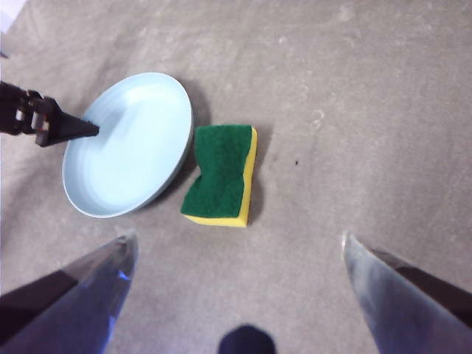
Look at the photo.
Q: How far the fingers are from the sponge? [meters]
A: About 0.14 metres.
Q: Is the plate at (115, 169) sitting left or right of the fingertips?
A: It's left for the plate.
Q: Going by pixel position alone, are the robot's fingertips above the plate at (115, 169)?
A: No.
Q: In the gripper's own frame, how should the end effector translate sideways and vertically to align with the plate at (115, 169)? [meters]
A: Go 0.16 metres to the left and 0.08 metres down.
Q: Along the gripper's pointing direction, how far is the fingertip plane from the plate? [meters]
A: Roughly 0.29 metres ahead of the tips.
